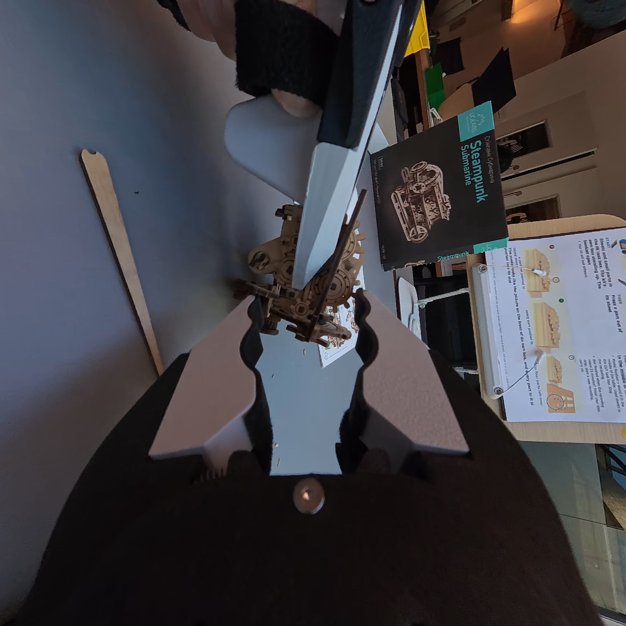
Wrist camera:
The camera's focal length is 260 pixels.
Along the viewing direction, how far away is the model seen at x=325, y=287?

Around 12.8 cm

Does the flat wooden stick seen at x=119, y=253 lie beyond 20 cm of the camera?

Nope

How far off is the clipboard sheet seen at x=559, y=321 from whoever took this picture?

Around 40.2 cm

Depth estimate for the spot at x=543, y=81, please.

Around 379.0 cm

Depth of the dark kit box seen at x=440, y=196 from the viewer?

Around 38.2 cm

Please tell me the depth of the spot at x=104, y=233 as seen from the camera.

Around 11.1 cm

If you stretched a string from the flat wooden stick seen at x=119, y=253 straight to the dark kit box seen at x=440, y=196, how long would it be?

Around 40.7 cm

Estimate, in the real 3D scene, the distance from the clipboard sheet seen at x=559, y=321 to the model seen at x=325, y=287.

Around 46.2 cm

